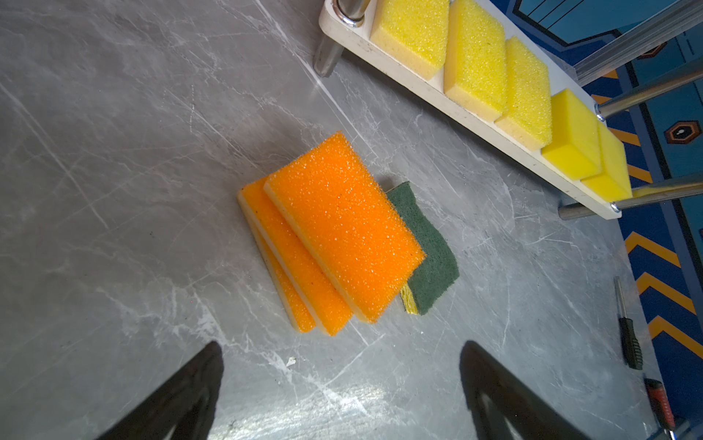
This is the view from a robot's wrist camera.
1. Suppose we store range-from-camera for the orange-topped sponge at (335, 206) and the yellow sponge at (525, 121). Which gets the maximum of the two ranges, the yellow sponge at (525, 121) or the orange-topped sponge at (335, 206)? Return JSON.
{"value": "the yellow sponge"}
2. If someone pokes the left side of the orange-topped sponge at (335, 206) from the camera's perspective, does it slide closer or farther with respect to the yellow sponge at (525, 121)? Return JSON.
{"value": "closer"}
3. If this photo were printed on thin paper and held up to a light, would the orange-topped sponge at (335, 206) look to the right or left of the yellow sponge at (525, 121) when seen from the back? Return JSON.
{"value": "right"}
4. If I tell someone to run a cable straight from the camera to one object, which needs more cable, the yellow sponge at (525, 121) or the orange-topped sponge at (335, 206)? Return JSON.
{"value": "the yellow sponge"}
